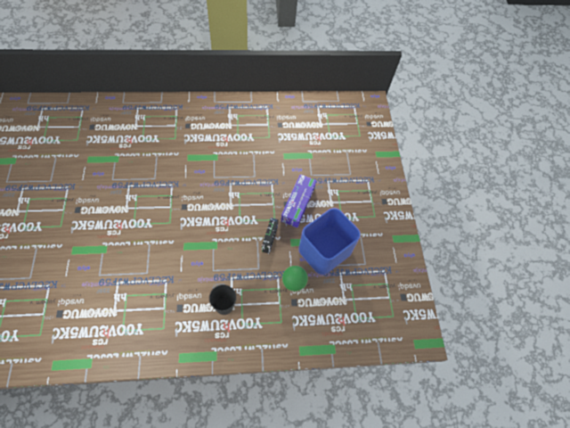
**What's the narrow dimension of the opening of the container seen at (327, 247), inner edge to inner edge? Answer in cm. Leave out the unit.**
10.4

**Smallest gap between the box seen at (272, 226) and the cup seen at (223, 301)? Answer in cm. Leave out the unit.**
14.6

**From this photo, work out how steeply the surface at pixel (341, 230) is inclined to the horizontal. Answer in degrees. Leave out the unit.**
89

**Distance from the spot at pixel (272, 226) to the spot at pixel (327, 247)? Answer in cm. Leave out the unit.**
16.5

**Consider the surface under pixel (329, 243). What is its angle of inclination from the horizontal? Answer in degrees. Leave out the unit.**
0

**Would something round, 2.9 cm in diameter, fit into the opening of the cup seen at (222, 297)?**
Yes.

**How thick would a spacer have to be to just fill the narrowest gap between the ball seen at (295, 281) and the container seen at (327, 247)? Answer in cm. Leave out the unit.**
3.4

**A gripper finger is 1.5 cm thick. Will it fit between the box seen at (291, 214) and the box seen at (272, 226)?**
Yes.

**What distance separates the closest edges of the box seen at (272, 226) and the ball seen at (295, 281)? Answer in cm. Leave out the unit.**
7.1

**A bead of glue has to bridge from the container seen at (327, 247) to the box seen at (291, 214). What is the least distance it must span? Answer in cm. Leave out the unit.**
4.4

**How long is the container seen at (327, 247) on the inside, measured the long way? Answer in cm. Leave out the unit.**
12.1

